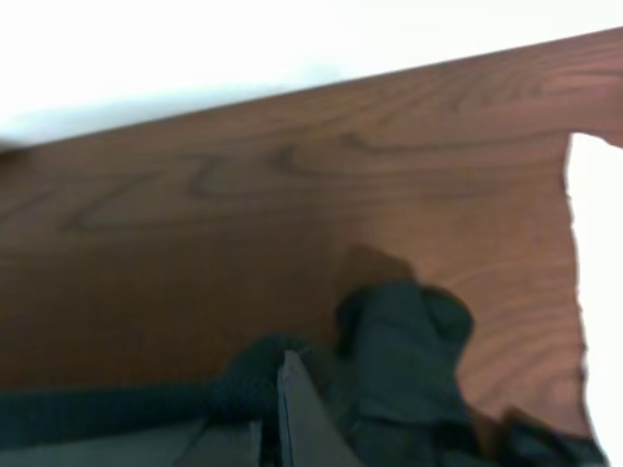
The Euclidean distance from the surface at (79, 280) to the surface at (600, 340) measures 47.8 centimetres.
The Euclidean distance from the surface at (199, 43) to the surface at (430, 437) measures 38.3 centimetres.
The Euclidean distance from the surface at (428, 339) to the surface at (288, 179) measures 20.1 centimetres.
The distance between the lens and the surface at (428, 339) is 35.8 centimetres.
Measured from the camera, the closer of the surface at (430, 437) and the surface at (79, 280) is the surface at (430, 437).
